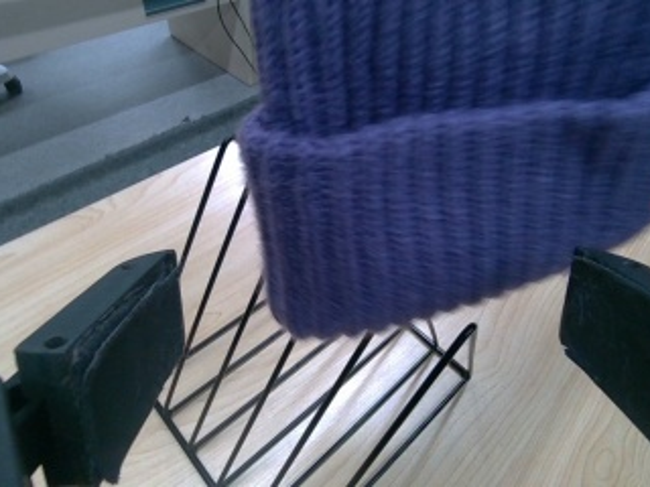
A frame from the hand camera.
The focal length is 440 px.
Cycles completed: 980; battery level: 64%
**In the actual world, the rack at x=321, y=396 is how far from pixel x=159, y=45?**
Approximately 1.9 m

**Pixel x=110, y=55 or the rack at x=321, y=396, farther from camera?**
Pixel x=110, y=55

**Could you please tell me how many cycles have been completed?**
980 cycles

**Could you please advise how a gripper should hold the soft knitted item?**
Gently, without snagging the knit

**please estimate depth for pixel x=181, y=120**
Approximately 1.5 m

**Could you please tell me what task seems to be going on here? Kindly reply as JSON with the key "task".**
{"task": "handling a knitted hat above a wire rack"}

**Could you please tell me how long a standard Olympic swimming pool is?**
50 metres

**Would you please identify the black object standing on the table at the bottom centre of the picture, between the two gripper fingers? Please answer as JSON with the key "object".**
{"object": "wire rack"}

